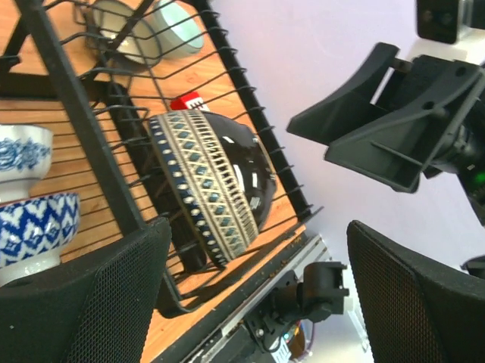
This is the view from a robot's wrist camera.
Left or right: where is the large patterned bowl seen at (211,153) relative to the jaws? Hmm, left.
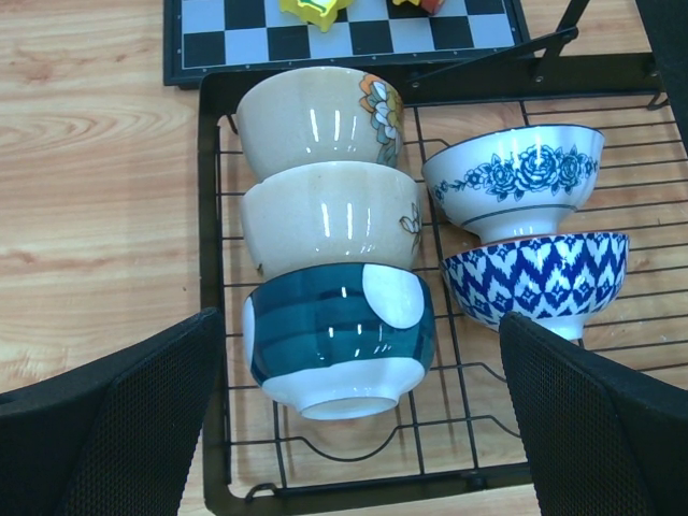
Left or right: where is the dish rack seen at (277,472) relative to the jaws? Hmm, left.
